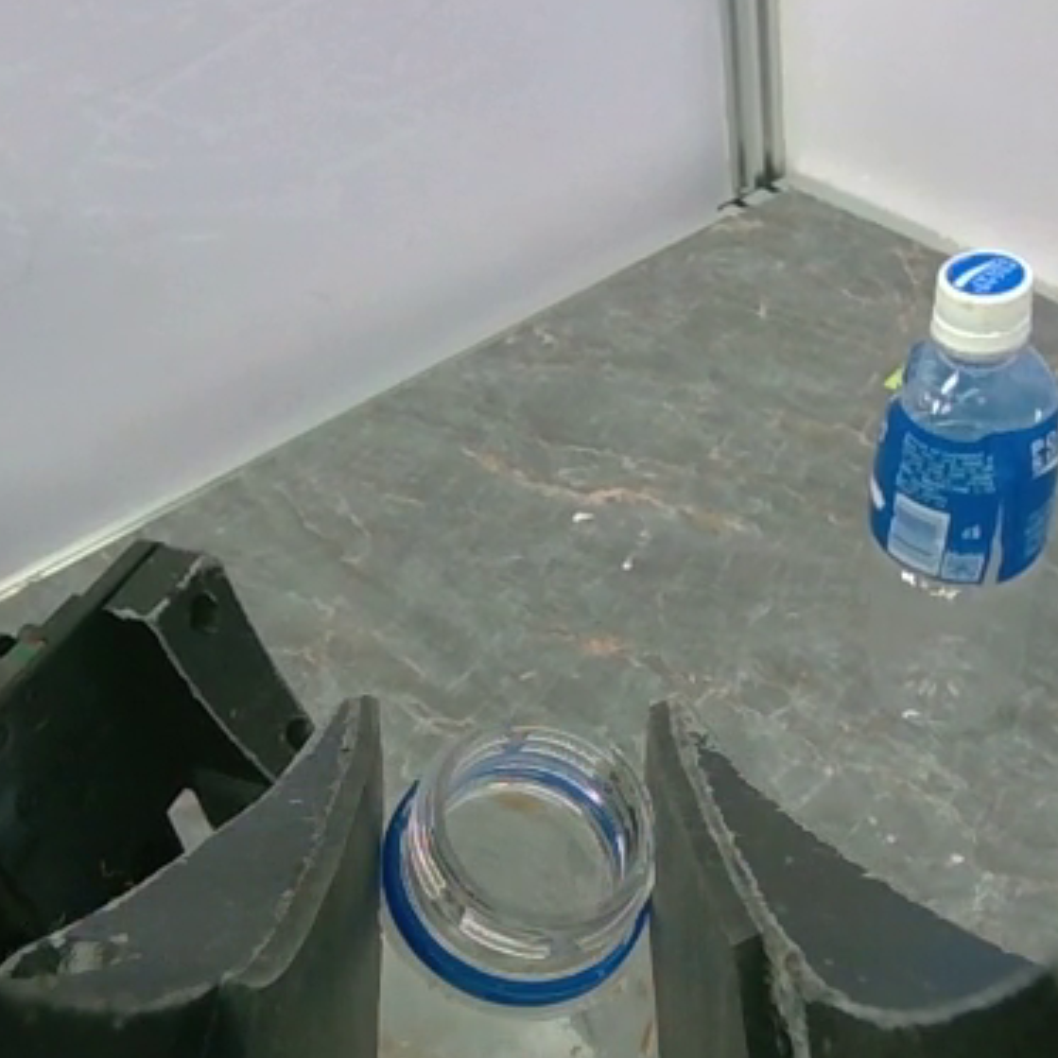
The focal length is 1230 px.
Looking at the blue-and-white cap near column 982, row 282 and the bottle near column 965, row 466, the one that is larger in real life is the bottle.
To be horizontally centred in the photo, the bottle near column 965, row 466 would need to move left.
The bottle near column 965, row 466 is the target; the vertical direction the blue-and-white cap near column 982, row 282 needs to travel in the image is down.
